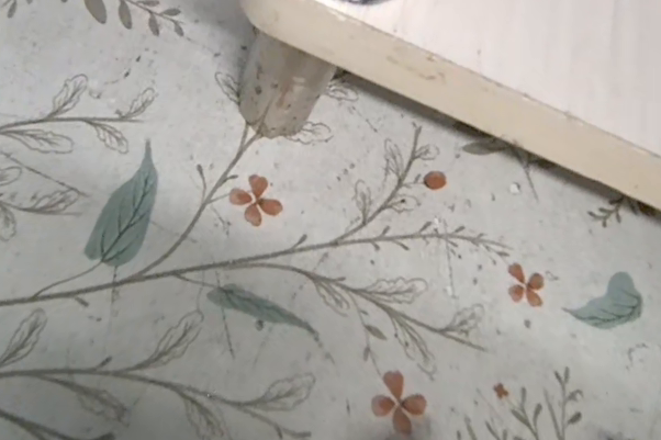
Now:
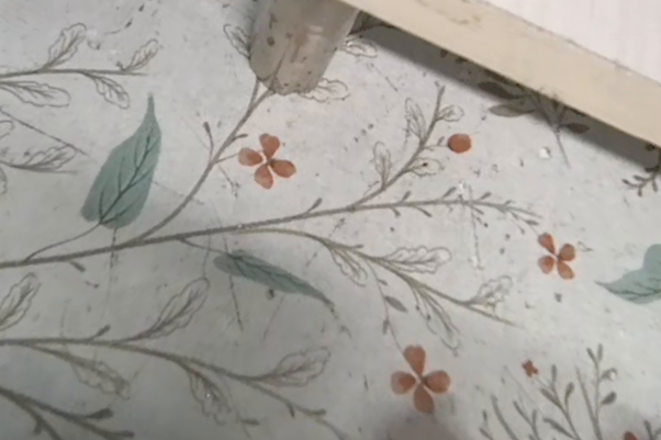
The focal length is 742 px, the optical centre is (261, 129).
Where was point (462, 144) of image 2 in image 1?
[438, 181]
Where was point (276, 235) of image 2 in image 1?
[264, 269]
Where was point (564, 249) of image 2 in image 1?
[533, 278]
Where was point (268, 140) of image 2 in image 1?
[257, 181]
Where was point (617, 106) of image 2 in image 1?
[571, 152]
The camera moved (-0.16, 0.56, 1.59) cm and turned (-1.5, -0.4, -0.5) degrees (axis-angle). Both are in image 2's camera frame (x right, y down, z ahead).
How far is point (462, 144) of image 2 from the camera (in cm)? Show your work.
Same point in image 1: (438, 181)
Lens distortion: small
Corrected for the turn = (438, 181) rotated by (1.5, 0.4, 0.5) degrees = (443, 163)
Parallax in x = 443 - 462 = -19 px
Pixels from centre = 443 - 261 = 182 px
Depth = (focal length × move right - pixels from centre × move ahead) / parallax = (742 × (-0.16) - 182 × 1.59) / (-19) = (-118.72 - 289.38) / (-19) = -408.1 / (-19) = 21.5 cm
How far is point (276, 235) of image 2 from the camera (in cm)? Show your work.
Same point in image 1: (264, 269)
Lens distortion: small, but non-square pixels can throw off triangulation
Depth by eye ≈ 18.4 cm
